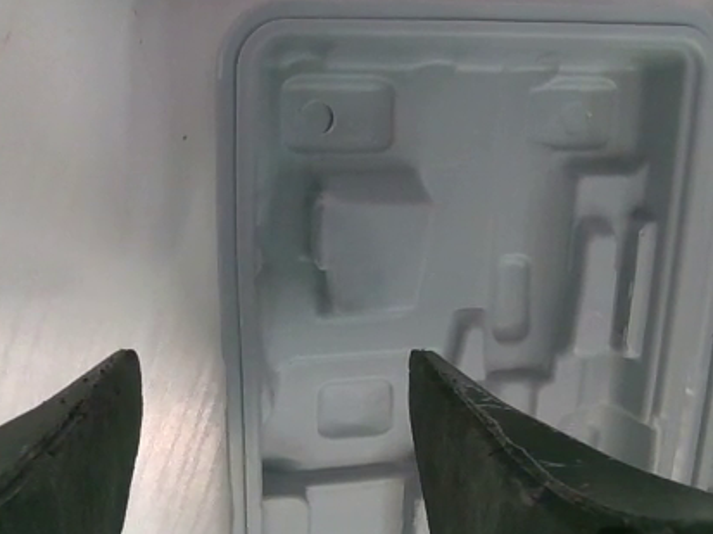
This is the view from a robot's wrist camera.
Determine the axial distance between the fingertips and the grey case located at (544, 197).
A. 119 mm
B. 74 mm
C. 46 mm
C
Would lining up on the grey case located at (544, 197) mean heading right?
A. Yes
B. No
A
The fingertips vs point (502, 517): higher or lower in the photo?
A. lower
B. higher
B
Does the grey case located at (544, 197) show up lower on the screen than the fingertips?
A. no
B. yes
A
